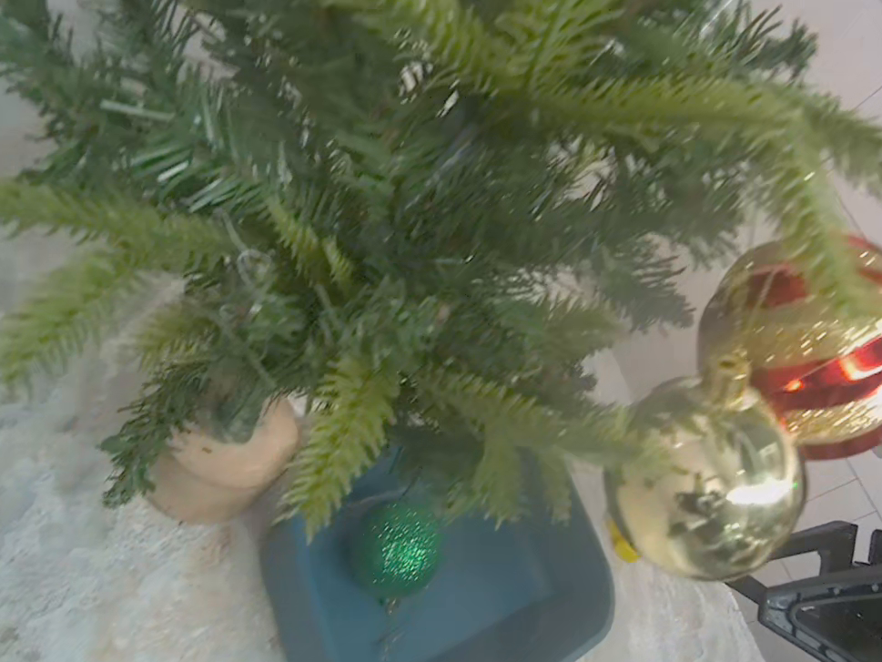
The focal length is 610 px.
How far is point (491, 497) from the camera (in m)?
0.20
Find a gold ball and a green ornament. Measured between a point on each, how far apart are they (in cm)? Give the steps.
Gold ball: pixel (709, 501), depth ≈ 16.2 cm
Green ornament: pixel (393, 554), depth ≈ 36.6 cm
Gap in the image plane ≈ 14.5 cm
Depth gap = 36.6 − 16.2 = 20.4 cm
Distance = √(gap in the image plane² + depth gap²) = √(14.5² + 20.4²) = 25.0 cm
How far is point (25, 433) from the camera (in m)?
0.30
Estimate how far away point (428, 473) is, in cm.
21.0
